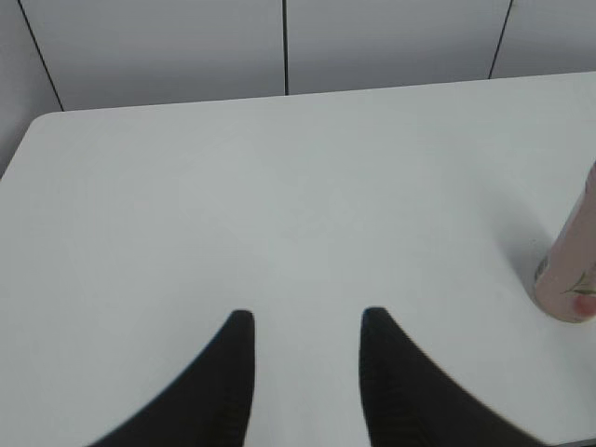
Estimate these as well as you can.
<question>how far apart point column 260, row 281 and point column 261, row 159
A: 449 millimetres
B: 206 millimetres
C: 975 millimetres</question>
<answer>B: 206 millimetres</answer>
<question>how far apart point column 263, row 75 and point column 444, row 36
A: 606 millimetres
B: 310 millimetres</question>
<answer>B: 310 millimetres</answer>
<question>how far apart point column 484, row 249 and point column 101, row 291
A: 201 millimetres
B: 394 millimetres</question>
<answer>B: 394 millimetres</answer>
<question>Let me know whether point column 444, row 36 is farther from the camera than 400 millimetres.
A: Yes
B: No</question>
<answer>A: Yes</answer>
